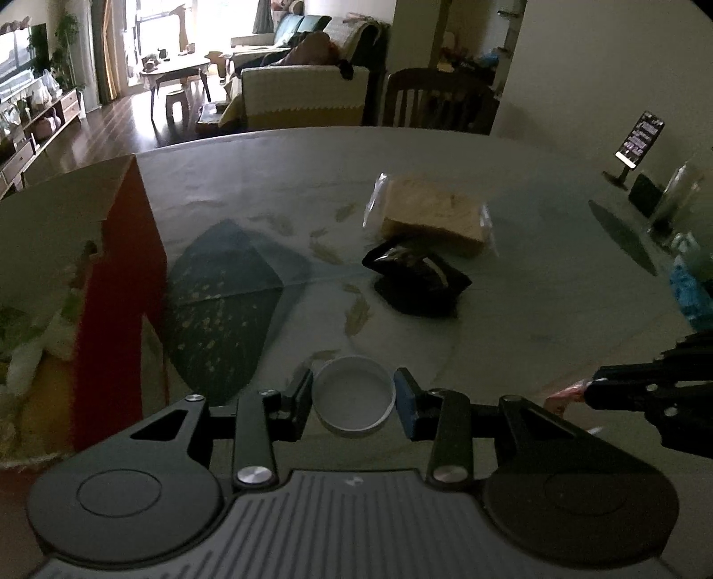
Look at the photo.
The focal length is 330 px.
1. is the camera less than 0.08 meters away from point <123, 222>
no
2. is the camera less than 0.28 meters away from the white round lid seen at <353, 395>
yes
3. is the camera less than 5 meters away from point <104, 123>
yes
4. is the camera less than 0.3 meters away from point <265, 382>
yes
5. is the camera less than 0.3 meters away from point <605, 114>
no
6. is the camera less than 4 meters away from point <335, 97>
yes
